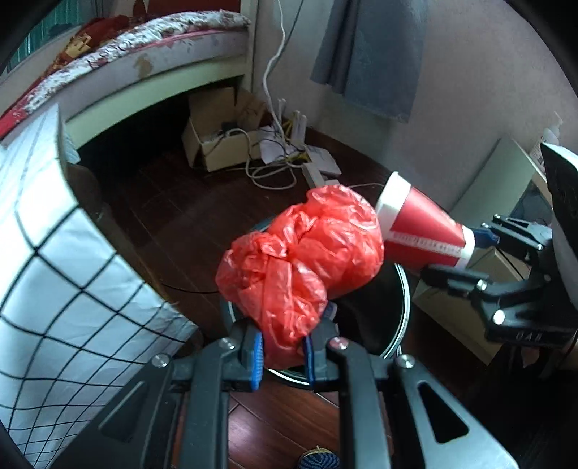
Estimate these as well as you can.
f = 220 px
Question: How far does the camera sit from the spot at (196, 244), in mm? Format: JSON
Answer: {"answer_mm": 551}

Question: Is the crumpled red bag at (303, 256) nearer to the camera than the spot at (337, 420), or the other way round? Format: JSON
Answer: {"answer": "crumpled red bag at (303, 256)"}

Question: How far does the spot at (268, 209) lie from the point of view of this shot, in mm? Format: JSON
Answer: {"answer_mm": 631}

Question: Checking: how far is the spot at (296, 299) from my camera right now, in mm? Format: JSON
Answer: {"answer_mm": 87}

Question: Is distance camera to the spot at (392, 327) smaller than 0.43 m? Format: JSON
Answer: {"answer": true}

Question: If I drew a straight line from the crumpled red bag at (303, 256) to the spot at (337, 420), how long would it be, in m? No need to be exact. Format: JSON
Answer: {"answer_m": 0.46}

